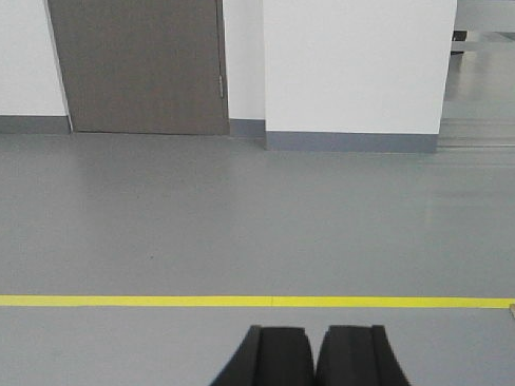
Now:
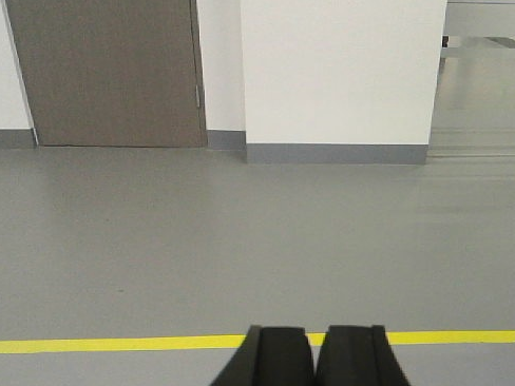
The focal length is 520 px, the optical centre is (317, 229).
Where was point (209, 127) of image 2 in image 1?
[231, 116]
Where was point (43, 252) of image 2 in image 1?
[80, 224]
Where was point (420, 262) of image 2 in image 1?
[425, 238]
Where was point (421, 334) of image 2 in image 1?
[422, 299]
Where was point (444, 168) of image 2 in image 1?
[454, 157]
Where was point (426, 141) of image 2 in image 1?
[436, 131]
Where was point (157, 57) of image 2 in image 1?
[184, 49]
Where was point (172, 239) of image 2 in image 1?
[196, 215]
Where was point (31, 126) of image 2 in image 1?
[66, 113]
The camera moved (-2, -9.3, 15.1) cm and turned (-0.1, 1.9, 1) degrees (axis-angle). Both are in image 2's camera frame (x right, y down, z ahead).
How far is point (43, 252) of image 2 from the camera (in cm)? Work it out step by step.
Match in image 1: (80, 224)
Lens distortion: small
With the camera's turn undone = (80, 224) rotated by (0.1, -1.9, -1) degrees = (59, 227)
Parallax in y = 227 - 252 = -25 px
Pixels from centre = 227 - 229 = -2 px
Depth = (focal length * move down - pixels from centre * move ahead) / parallax = (520 * (-9.3) - (-2) * 15.1) / (-25) = (-4836 - (-30.2)) / (-25) = -4805.8 / (-25) = 192.2 cm
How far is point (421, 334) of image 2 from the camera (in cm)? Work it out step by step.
Match in image 1: (422, 299)
Lens distortion: small
With the camera's turn undone = (422, 299) rotated by (0.1, -1.9, -1) degrees = (405, 296)
Parallax in y = 296 - 334 = -38 px
Pixels from centre = 296 - 229 = 67 px
Depth = (focal length * move down - pixels from centre * move ahead) / parallax = (520 * (-9.3) - 67 * 15.1) / (-38) = (-4836 - 1011.7) / (-38) = -5847.7 / (-38) = 153.9 cm
